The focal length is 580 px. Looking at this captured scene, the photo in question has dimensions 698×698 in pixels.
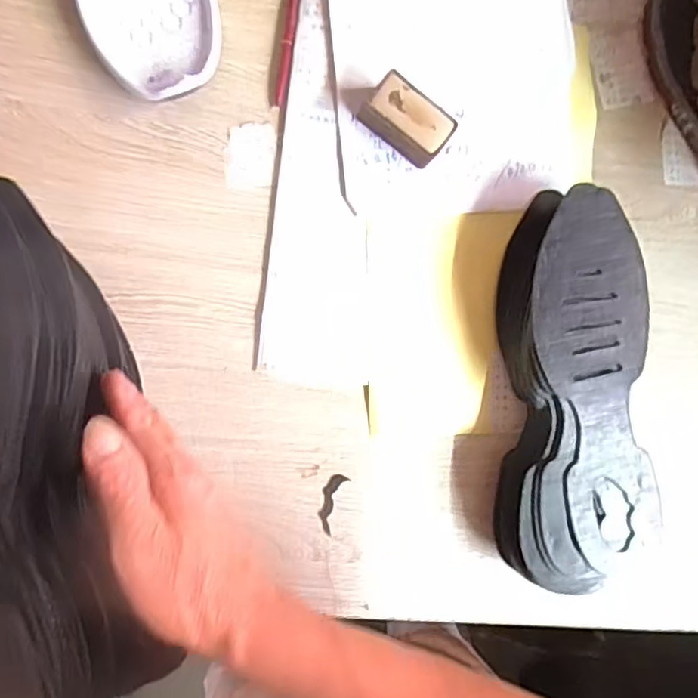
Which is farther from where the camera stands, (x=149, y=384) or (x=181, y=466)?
(x=149, y=384)

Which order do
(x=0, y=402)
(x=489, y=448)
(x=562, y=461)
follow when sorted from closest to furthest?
(x=0, y=402) < (x=562, y=461) < (x=489, y=448)

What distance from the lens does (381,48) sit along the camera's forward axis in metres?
0.47

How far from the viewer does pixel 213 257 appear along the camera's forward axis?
0.45 m

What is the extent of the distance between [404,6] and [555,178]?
0.19 meters

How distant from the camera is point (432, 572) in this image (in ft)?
1.53

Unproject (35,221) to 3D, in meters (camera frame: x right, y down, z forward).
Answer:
(-0.170, -0.069, 0.316)

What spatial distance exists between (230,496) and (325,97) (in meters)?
0.32

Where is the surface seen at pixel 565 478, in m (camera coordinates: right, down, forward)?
(0.161, 0.096, 0.431)

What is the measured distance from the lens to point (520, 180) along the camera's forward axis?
0.48 metres

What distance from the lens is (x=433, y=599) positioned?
0.47 m

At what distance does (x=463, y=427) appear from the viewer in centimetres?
47.2

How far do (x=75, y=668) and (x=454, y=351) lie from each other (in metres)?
0.32

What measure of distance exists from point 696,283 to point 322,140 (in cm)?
35.4

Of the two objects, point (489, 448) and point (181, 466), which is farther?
point (489, 448)

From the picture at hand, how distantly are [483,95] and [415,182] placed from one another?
9.3cm

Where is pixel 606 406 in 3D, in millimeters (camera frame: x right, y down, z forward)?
(192, 42, 431)

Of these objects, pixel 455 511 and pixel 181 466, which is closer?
pixel 181 466

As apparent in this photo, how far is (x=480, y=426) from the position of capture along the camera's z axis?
1.563 ft

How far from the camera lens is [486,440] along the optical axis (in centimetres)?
47.9

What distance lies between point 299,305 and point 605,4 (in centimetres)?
39.2

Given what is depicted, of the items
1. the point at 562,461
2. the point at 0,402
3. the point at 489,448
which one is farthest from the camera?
the point at 489,448

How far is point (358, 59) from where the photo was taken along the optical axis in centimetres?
46.3
